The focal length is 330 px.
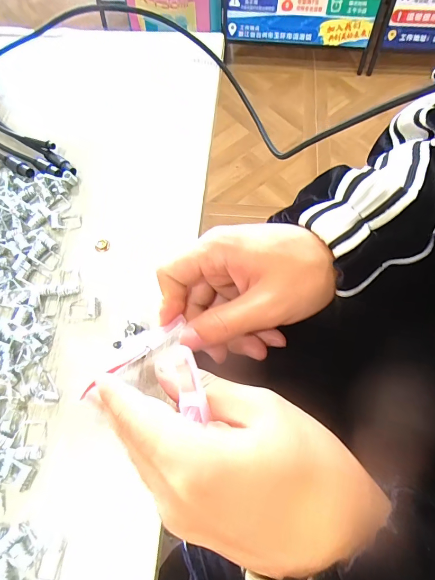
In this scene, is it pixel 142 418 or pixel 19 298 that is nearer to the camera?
pixel 142 418

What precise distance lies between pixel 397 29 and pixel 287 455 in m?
1.66

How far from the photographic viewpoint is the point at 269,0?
1225mm

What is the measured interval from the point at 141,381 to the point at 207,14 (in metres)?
1.45

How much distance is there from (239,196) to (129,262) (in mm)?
970

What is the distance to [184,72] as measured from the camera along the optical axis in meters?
0.35

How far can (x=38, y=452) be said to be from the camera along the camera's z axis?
0.20 m

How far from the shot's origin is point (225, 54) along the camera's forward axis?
4.623ft

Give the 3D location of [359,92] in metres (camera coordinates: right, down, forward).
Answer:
(0.563, -0.784, 1.309)

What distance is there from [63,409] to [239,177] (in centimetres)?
112.4

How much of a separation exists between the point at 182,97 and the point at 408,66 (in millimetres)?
1434

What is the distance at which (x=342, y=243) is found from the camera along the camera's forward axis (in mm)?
186

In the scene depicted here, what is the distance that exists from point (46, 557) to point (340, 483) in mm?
173

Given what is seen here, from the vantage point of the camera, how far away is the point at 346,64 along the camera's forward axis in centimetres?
134.7

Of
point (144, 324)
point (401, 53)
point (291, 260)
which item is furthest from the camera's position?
point (401, 53)

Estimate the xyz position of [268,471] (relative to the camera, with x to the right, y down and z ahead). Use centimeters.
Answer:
(1.9, 6.9, 12.5)

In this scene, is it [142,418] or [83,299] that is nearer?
[142,418]

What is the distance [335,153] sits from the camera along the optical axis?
48.16 inches

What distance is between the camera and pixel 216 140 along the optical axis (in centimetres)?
129.1

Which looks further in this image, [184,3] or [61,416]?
[184,3]

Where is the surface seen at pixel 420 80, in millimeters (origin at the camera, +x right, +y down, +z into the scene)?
(827, -850, 1337)

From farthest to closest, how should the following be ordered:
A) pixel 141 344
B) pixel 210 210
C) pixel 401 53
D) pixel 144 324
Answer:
1. pixel 401 53
2. pixel 210 210
3. pixel 144 324
4. pixel 141 344

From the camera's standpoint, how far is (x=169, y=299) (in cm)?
20.2
